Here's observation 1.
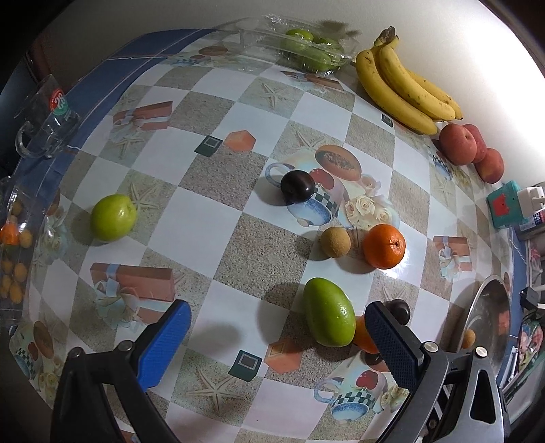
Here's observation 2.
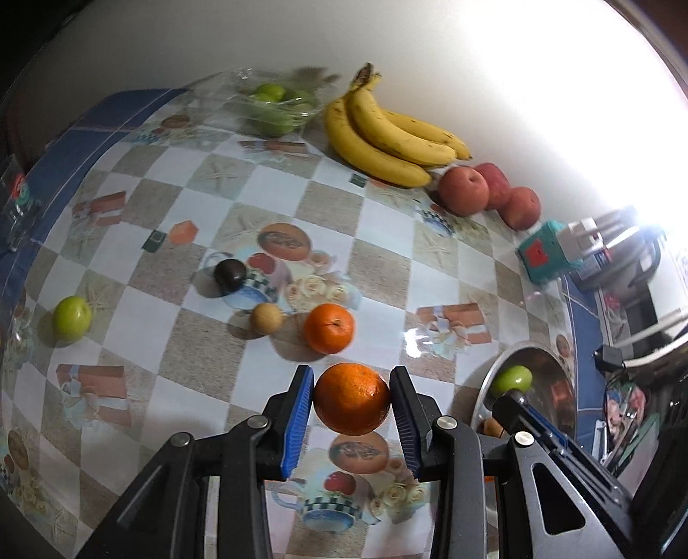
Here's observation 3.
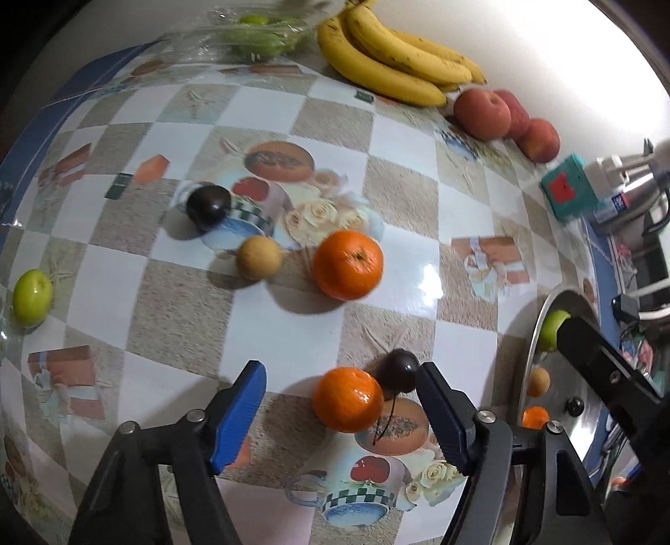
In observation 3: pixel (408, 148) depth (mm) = 202
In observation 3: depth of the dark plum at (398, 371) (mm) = 136
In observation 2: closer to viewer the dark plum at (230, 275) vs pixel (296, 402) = pixel (296, 402)
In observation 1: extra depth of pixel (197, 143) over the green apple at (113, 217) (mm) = 57
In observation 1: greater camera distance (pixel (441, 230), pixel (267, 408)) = pixel (441, 230)
